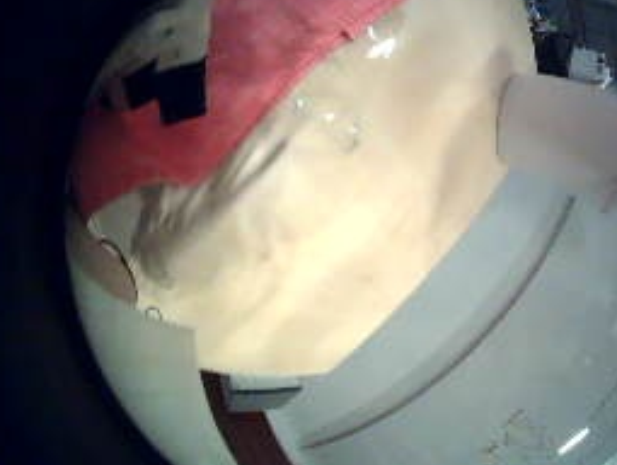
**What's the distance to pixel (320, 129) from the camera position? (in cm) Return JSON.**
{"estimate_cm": 11.5}

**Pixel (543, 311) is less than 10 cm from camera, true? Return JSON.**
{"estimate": false}

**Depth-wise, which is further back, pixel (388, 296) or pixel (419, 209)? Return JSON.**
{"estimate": "pixel (388, 296)"}

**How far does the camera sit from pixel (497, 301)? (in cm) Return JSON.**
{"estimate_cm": 38.2}

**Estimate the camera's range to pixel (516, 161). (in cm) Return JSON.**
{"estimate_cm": 12.6}

